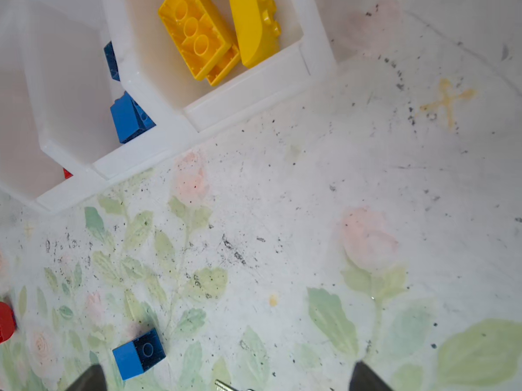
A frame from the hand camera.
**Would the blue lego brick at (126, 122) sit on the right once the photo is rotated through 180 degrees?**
Yes.

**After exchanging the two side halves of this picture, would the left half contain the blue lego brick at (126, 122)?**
No.

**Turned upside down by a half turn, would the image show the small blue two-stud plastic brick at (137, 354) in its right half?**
Yes.

